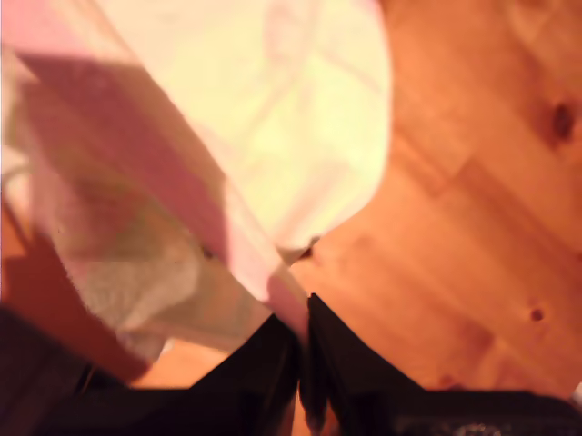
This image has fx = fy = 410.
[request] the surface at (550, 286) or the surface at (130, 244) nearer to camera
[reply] the surface at (130, 244)
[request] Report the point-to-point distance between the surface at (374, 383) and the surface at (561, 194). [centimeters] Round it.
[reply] 33 centimeters
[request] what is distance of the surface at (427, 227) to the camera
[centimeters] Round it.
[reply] 31 centimeters
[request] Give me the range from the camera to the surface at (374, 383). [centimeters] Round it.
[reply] 8 centimeters
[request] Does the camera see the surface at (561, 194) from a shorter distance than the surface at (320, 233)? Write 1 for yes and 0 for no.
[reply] 0
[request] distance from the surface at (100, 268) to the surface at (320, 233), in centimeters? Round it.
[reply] 14 centimeters
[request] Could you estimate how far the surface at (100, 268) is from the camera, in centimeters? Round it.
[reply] 26 centimeters
